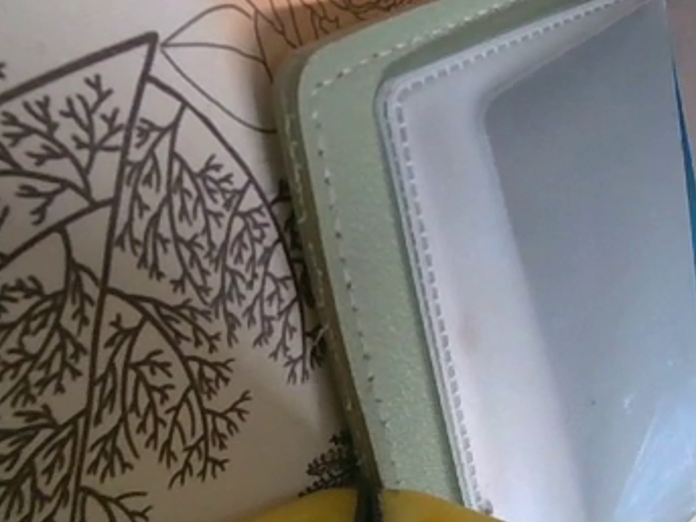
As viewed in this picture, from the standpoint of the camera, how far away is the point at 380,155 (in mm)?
89

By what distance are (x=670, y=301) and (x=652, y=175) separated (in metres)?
0.02

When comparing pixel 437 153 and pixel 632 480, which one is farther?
pixel 632 480

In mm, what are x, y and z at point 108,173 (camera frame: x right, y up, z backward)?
(-21, 8, -68)

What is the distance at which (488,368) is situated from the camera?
110 mm

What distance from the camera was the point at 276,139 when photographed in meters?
0.08

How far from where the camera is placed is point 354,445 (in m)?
0.10

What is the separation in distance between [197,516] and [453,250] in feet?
0.15

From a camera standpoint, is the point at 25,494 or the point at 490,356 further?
the point at 490,356

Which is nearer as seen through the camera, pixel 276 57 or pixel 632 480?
pixel 276 57

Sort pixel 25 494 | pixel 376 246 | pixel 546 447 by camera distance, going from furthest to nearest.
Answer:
pixel 546 447 → pixel 376 246 → pixel 25 494

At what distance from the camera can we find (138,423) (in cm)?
7.5

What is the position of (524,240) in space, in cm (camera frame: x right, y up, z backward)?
(2.5, 0.3, -11.3)

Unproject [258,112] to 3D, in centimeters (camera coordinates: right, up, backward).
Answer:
(-0.9, 1.5, -7.7)

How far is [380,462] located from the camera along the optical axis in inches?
3.80

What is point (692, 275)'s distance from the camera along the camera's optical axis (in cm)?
14.1

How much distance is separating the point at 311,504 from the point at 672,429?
0.09m

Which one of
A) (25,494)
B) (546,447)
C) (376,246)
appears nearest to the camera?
(25,494)

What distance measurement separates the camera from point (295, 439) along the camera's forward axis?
0.09m

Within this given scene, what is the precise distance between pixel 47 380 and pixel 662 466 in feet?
0.38

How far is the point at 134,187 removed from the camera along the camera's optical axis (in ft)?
0.23

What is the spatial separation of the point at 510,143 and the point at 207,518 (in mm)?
62

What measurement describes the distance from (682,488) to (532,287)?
0.06 m
